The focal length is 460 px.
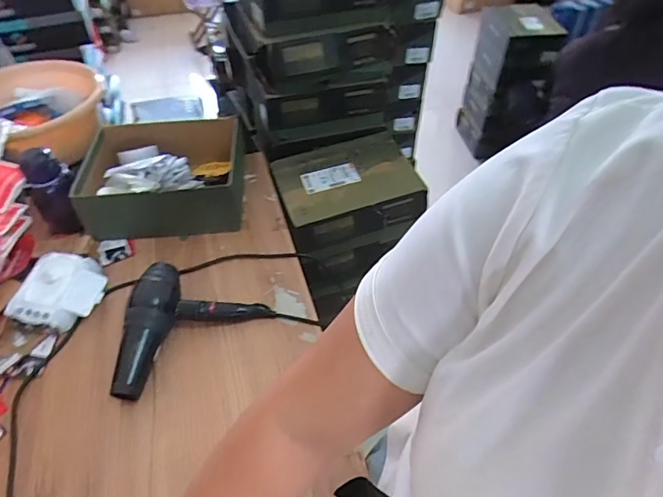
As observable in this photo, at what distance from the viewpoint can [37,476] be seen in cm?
67.5

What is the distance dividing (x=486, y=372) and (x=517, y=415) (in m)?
0.025

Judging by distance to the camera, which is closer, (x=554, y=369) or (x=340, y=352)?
(x=554, y=369)

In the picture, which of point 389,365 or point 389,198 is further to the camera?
point 389,198

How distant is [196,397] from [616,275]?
2.279 feet

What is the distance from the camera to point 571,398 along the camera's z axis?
20.2 centimetres

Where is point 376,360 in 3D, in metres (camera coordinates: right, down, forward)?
(0.029, 0.072, 0.297)

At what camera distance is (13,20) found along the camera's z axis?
1.755m

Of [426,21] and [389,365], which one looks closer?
[389,365]

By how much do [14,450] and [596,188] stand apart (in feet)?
2.816

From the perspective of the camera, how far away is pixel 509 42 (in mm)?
2097

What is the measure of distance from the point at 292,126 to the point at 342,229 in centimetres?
33.0

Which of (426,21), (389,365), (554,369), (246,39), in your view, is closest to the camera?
(554,369)

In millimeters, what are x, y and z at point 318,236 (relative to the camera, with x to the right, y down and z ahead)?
(-29, -29, 1063)

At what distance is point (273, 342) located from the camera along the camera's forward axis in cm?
82.5

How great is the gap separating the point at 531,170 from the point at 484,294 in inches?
2.60

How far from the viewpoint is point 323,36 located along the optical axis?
110.3cm

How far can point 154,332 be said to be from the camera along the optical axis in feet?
2.575

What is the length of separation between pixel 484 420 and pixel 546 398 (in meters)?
0.035

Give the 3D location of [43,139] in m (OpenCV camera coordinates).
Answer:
(-0.728, -0.275, 1.165)

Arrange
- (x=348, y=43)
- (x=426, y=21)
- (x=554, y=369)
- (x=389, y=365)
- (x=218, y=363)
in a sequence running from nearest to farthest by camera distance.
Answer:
1. (x=554, y=369)
2. (x=389, y=365)
3. (x=218, y=363)
4. (x=348, y=43)
5. (x=426, y=21)

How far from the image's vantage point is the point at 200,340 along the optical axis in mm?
833

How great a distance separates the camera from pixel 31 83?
4.634ft
